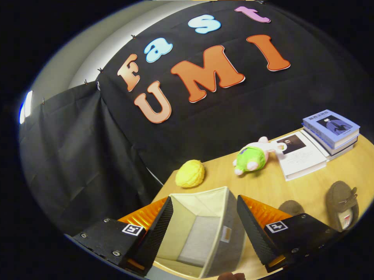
Comparing how far the yellow knobbly ball near <190, 174> and the white book near <300, 155> are from the camera, the farther is the yellow knobbly ball.
Width-wise, the yellow knobbly ball near <190, 174> comes in at 0.145 meters.
The depth of the box near <204, 233> is 0.305 meters.
